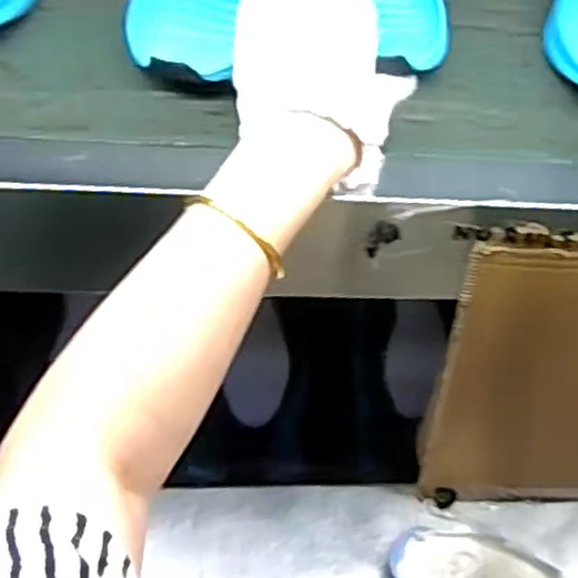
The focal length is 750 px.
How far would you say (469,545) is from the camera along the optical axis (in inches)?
29.52

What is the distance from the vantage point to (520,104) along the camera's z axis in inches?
20.81

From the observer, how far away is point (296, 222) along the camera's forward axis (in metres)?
0.425

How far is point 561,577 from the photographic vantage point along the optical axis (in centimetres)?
71.4

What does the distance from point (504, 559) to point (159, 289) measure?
52.8cm

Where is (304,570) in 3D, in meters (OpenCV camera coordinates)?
(0.015, 0.281, 0.726)

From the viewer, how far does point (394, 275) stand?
1.655ft

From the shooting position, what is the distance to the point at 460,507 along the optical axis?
78.2 cm

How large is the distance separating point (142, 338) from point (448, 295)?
226mm

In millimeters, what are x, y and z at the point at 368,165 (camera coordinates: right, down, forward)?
(50, -72, 465)

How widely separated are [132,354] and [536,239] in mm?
262

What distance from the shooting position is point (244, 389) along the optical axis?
0.875 m

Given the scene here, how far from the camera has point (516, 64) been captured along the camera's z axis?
1.794ft

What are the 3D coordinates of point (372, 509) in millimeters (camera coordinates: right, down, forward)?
(88, 235, 775)

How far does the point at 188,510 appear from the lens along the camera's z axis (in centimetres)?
71.7

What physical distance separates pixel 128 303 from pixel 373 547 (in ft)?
1.558

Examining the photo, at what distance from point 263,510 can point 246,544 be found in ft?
0.125

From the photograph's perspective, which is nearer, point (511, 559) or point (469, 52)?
point (469, 52)

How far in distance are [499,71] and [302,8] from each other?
0.475 ft
